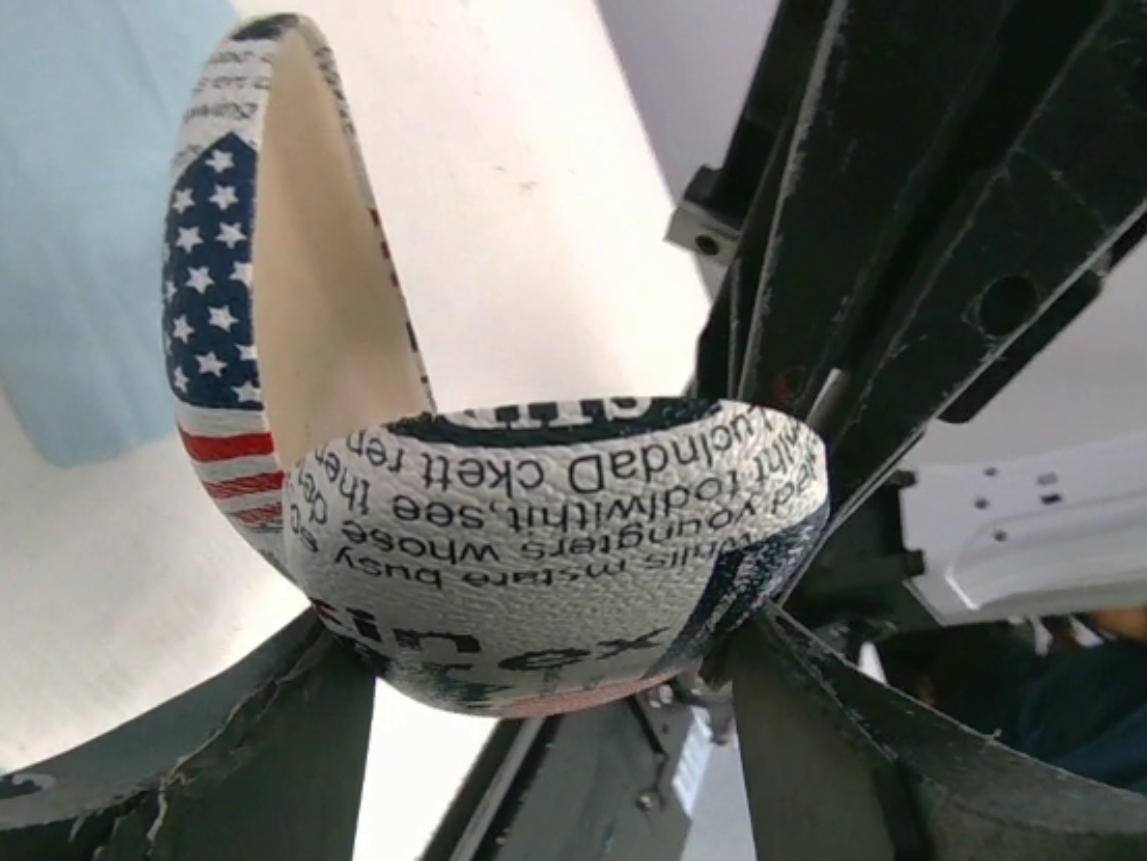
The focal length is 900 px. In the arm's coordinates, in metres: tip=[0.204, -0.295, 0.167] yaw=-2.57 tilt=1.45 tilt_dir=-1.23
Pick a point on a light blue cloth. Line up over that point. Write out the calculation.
Light blue cloth: pixel (32, 92)
Going straight down, the gripper lands at: (28, 705)
Offset right in the image ≈ -0.044 m
Offset up in the image ≈ 0.158 m
Image right, in the arm's axes = (cos(yaw), sin(yaw)) = (cos(-2.57), sin(-2.57)) = (-0.841, -0.541)
Image up, in the arm's axes = (-sin(yaw), cos(yaw)) = (0.541, -0.841)
Move = offset right · image right + offset up · image up = -0.044 · (-0.841, -0.541) + 0.158 · (0.541, -0.841) = (0.122, -0.109) m
Target = tip + move = (0.204, -0.295) + (0.122, -0.109) = (0.326, -0.404) m
Length of the move = √(0.122² + (-0.109)²) = 0.164 m
Lined up to begin with (within 0.02 m)? 0.164 ≥ 0.02, so no
